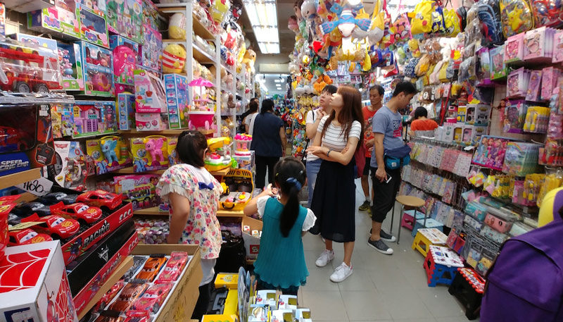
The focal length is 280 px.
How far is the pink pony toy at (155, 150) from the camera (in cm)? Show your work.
Endpoints: (154, 137), (154, 161)
True size ≈ 19.7 cm
Apparent size = 161 − 137 = 24 px
Distance = focal length × true size / apparent size = 280 × 19.7 / 24 = 229.8 cm
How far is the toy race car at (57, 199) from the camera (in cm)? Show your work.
Endpoints: (38, 198), (76, 198)
True size ≈ 13.4 cm
Apparent size = 76 − 38 = 38 px
Distance = focal length × true size / apparent size = 280 × 13.4 / 38 = 98.7 cm
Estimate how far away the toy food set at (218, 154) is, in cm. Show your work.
Endpoints: (219, 137), (219, 171)
True size ≈ 33.1 cm
Apparent size = 171 − 137 = 34 px
Distance = focal length × true size / apparent size = 280 × 33.1 / 34 = 272.6 cm
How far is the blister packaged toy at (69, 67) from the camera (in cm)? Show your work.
Endpoints: (68, 44), (73, 91)
True size ≈ 30.3 cm
Apparent size = √((73 − 68)² + (91 − 44)²) = 47 px
Distance = focal length × true size / apparent size = 280 × 30.3 / 47 = 180.5 cm
